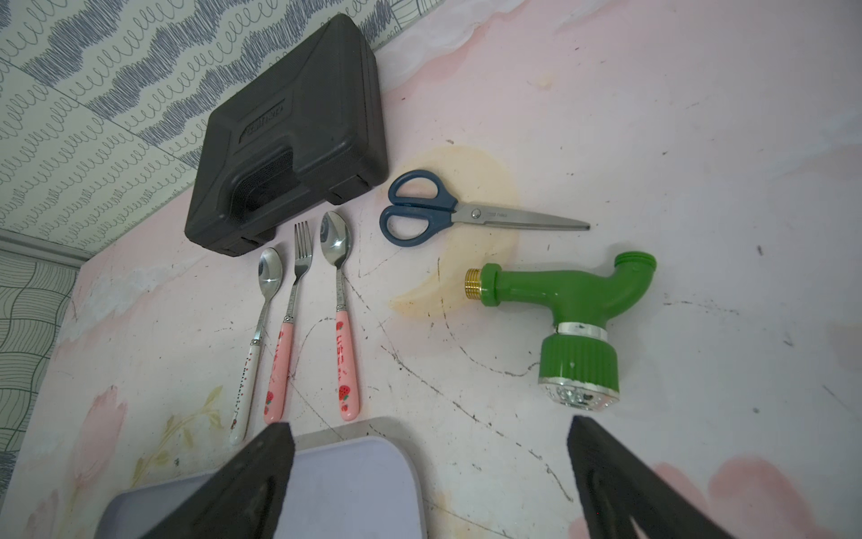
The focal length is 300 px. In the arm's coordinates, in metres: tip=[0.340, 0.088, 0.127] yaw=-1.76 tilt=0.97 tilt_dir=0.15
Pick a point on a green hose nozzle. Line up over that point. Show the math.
Green hose nozzle: pixel (585, 298)
Going straight down, the gripper lands at: (507, 426)
Gap right in the image ≈ 0.055 m
Gap up in the image ≈ 0.062 m
Image right, in the arm's axes = (cos(yaw), sin(yaw)) = (cos(-1.76), sin(-1.76)) = (-0.188, -0.982)
Image up, in the arm's axes = (-sin(yaw), cos(yaw)) = (0.982, -0.188)
Move = gap right × image right + gap up × image up = 0.055 × (-0.188, -0.982) + 0.062 × (0.982, -0.188) = (0.051, -0.066) m
Goal = tip + move = (0.340, 0.088) + (0.051, -0.066) = (0.391, 0.022) m
Distance to move = √(0.051² + (-0.066)²) = 0.083 m
Lined up before moving (within 0.02 m)? 0.083 ≥ 0.02, so no
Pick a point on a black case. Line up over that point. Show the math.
Black case: pixel (294, 141)
Going straight down, the gripper lands at: (507, 426)
Gap right in the image ≈ -0.158 m
Gap up in the image ≈ 0.220 m
Image right, in the arm's axes = (cos(yaw), sin(yaw)) = (cos(-1.76), sin(-1.76)) = (-0.188, -0.982)
Image up, in the arm's axes = (-sin(yaw), cos(yaw)) = (0.982, -0.188)
Move = gap right × image right + gap up × image up = -0.158 × (-0.188, -0.982) + 0.220 × (0.982, -0.188) = (0.246, 0.114) m
Goal = tip + move = (0.340, 0.088) + (0.246, 0.114) = (0.586, 0.202) m
Distance to move = √(0.246² + 0.114²) = 0.271 m
Lined up before moving (within 0.02 m)? 0.271 ≥ 0.02, so no
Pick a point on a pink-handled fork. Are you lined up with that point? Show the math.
Pink-handled fork: pixel (276, 394)
Going straight down, the gripper lands at: (507, 426)
Gap right in the image ≈ -0.199 m
Gap up in the image ≈ 0.019 m
Image right, in the arm's axes = (cos(yaw), sin(yaw)) = (cos(-1.76), sin(-1.76)) = (-0.188, -0.982)
Image up, in the arm's axes = (-sin(yaw), cos(yaw)) = (0.982, -0.188)
Move = gap right × image right + gap up × image up = -0.199 × (-0.188, -0.982) + 0.019 × (0.982, -0.188) = (0.056, 0.192) m
Goal = tip + move = (0.340, 0.088) + (0.056, 0.192) = (0.396, 0.280) m
Distance to move = √(0.056² + 0.192²) = 0.200 m
Lined up (within 0.02 m)? 0.200 ≥ 0.02, so no
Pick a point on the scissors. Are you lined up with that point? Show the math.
Scissors: pixel (441, 210)
Going straight down, the gripper lands at: (507, 426)
Gap right in the image ≈ -0.037 m
Gap up in the image ≈ 0.151 m
Image right, in the arm's axes = (cos(yaw), sin(yaw)) = (cos(-1.76), sin(-1.76)) = (-0.188, -0.982)
Image up, in the arm's axes = (-sin(yaw), cos(yaw)) = (0.982, -0.188)
Move = gap right × image right + gap up × image up = -0.037 × (-0.188, -0.982) + 0.151 × (0.982, -0.188) = (0.155, 0.008) m
Goal = tip + move = (0.340, 0.088) + (0.155, 0.008) = (0.495, 0.096) m
Distance to move = √(0.155² + 0.008²) = 0.155 m
Lined up (within 0.02 m)? 0.155 ≥ 0.02, so no
